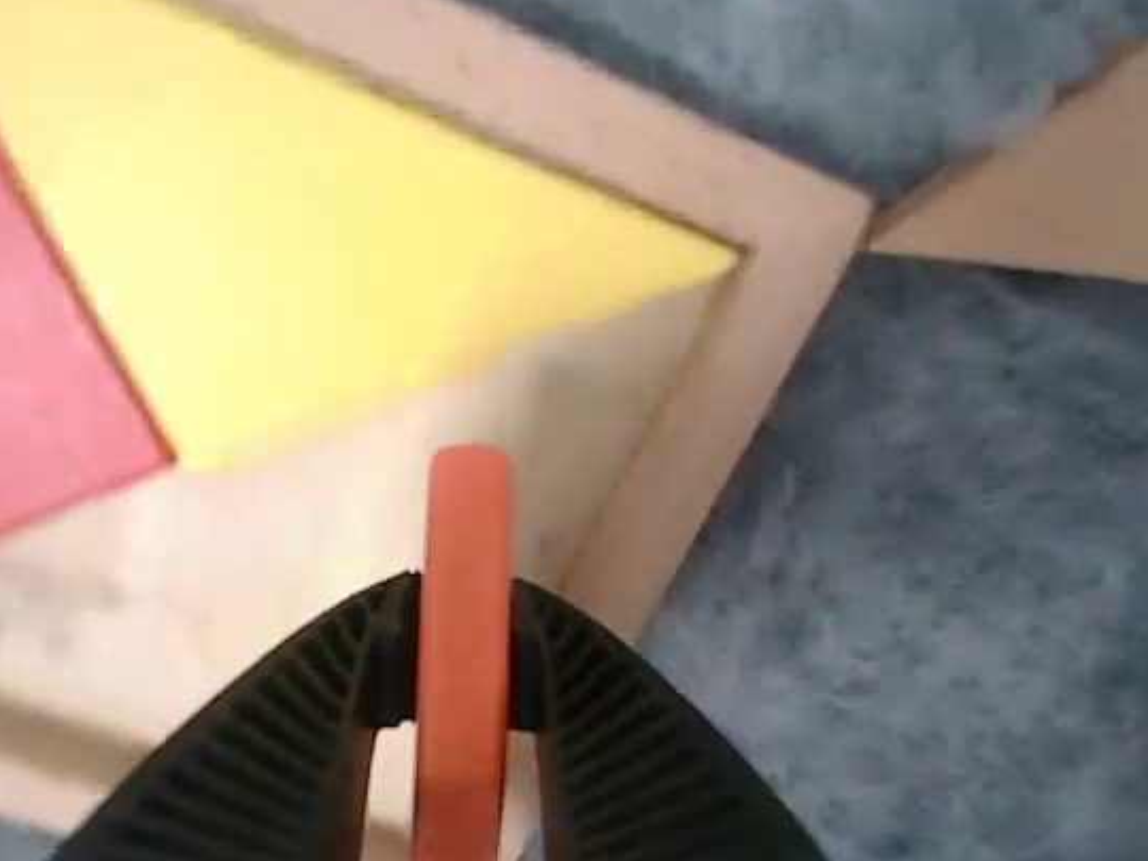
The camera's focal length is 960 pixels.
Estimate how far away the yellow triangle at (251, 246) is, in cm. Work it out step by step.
True size ≈ 5.0 cm
Edges: (168, 433), (331, 70)
Size in the image = √((331 − 168)² + (433 − 70)²) = 398 px
Distance from the camera = focal length × true size ÷ size in the image = 960 × 5.0 ÷ 398 = 12.1 cm
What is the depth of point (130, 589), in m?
0.136
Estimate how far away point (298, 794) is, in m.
0.088
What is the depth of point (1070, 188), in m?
0.105
